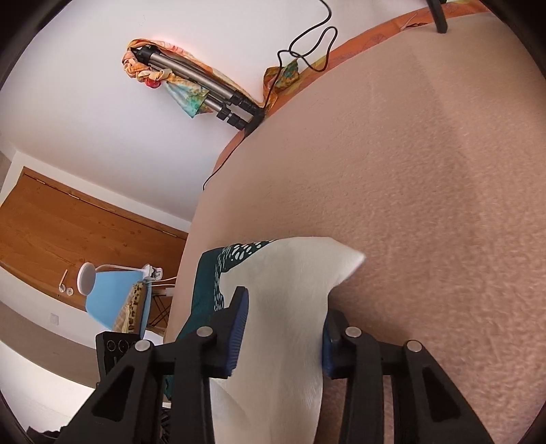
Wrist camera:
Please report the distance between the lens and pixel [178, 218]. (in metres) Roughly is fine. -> 1.60 m
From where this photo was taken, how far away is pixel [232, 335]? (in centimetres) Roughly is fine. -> 8 cm
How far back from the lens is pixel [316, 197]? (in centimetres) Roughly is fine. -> 16 cm
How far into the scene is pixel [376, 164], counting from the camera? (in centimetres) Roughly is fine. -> 12 cm
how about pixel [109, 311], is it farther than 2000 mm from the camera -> no
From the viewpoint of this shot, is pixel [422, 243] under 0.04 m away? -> no
